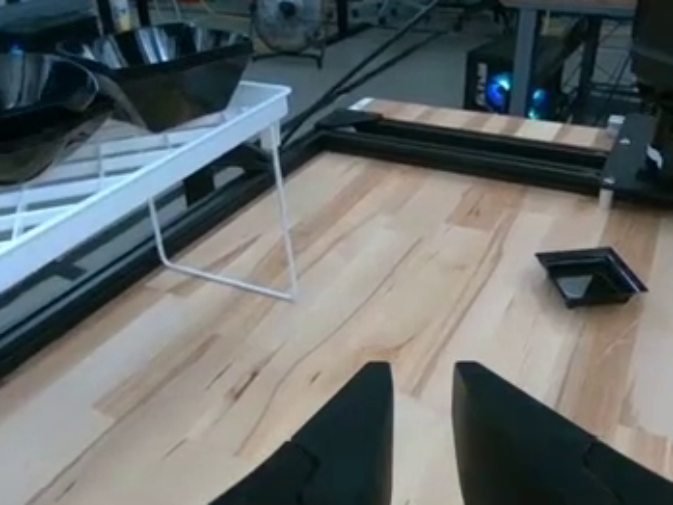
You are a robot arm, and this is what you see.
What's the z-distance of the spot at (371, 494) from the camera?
6.4 centimetres

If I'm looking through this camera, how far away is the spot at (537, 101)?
216.8 centimetres

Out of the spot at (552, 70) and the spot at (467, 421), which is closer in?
the spot at (467, 421)

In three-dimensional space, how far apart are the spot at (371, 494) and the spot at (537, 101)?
228.3 centimetres

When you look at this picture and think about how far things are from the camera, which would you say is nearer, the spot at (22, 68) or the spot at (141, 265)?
the spot at (22, 68)

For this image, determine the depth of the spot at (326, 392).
38.1 centimetres

